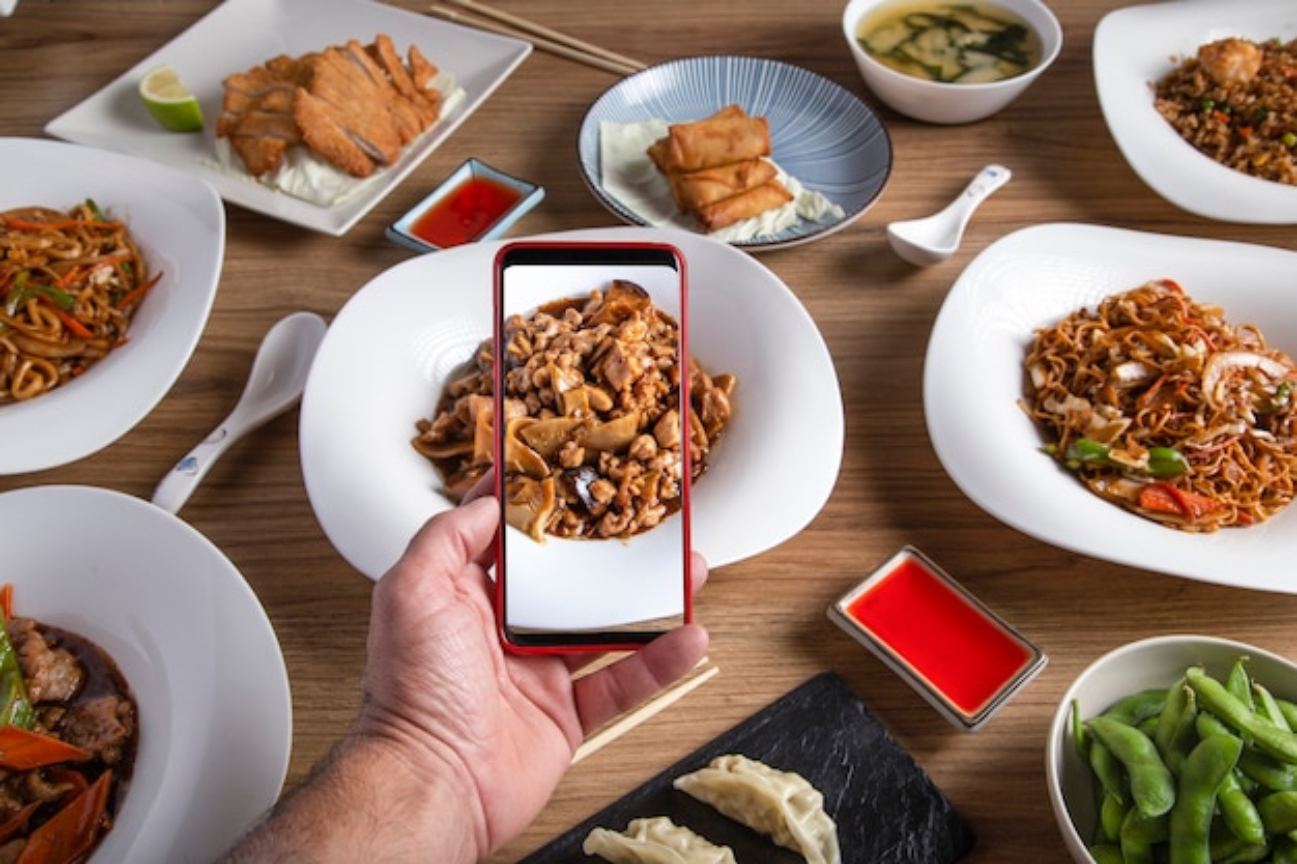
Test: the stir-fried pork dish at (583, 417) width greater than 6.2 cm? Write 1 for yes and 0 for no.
1
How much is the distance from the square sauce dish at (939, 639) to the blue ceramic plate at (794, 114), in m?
0.418 m
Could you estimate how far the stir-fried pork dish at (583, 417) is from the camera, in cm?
66.7 cm
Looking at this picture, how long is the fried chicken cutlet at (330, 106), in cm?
13.8 cm
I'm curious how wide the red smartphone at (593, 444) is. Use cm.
8.7 cm
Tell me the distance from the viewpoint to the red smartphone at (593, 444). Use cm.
66.4 cm
